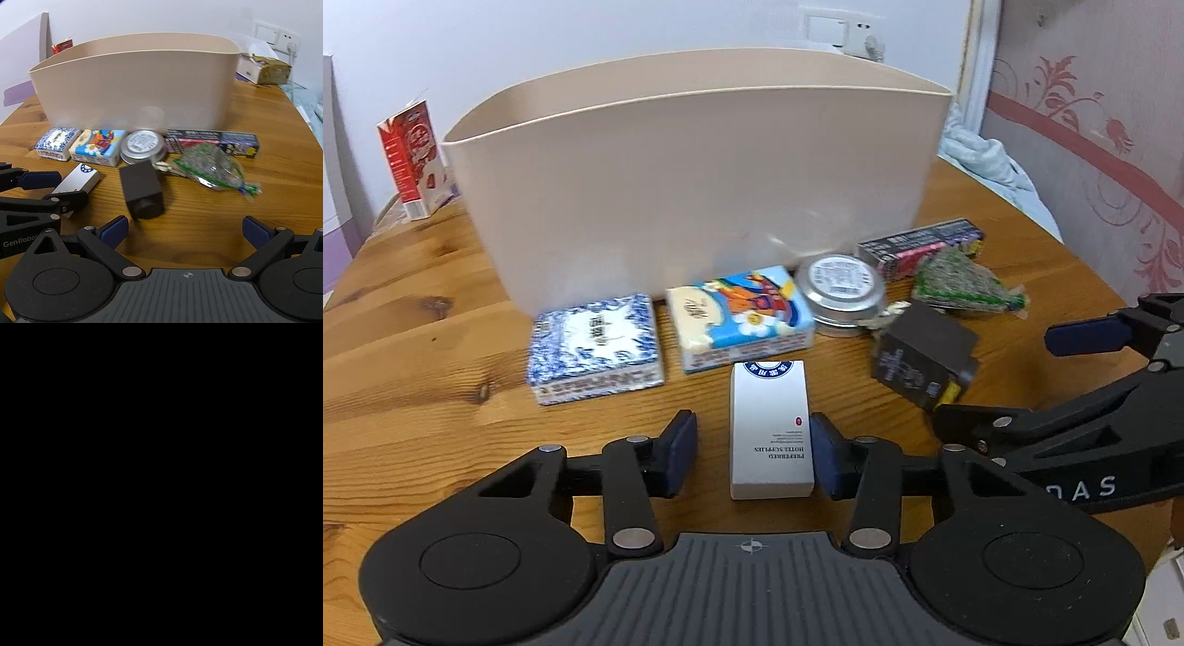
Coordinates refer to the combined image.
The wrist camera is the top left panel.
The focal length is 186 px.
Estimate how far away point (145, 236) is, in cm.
15.5
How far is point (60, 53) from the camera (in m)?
0.22
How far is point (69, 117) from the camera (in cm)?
20.8
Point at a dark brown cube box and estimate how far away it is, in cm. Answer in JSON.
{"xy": [142, 191], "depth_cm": 14.7}
